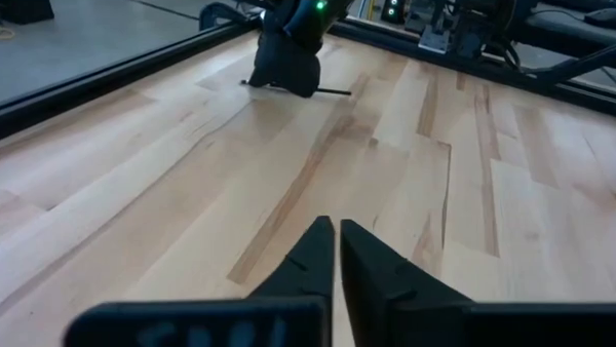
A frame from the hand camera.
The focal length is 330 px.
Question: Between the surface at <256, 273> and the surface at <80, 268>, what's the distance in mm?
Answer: 104 millimeters

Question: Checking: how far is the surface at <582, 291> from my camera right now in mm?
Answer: 244 millimeters

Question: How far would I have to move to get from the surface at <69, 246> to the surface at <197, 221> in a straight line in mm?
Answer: 78 millimeters

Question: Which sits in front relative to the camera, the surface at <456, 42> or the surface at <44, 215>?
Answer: the surface at <44, 215>

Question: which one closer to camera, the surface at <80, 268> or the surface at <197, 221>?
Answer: the surface at <80, 268>

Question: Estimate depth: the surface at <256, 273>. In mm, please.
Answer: 212 millimeters

